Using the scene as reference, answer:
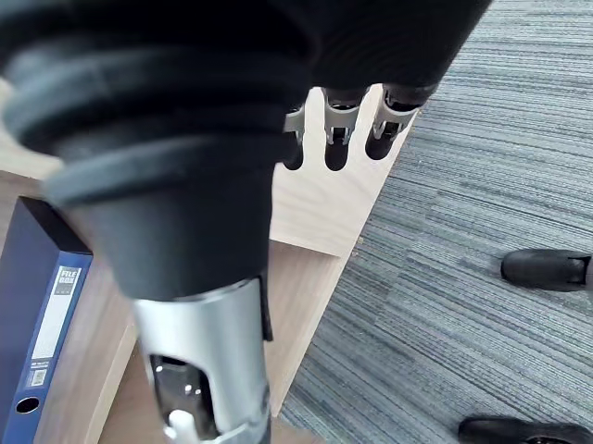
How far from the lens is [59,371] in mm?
351

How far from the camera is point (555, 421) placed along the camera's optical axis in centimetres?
42.1

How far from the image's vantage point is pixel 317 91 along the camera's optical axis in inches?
13.08

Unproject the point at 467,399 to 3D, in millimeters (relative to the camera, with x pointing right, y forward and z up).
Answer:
(319, 494, -299)

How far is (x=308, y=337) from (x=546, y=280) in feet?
1.507

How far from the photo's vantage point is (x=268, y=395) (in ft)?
0.230

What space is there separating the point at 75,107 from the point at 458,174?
650 mm

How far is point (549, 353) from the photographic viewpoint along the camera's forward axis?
0.445m

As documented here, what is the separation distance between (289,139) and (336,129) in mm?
104

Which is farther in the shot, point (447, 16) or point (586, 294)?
point (586, 294)

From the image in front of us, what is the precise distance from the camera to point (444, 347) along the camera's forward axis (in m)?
0.527

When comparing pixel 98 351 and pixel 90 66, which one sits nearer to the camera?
pixel 90 66

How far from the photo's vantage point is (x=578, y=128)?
1.540 ft

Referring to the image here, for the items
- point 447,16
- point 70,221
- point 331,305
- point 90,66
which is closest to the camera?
point 90,66

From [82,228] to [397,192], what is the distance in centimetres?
58.0

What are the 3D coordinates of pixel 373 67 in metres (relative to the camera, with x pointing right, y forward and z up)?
(0.022, 0.073, 0.043)

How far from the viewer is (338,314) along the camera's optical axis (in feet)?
2.127

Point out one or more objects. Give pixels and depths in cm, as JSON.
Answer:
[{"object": "folder", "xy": [36, 314], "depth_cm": 32.9}]
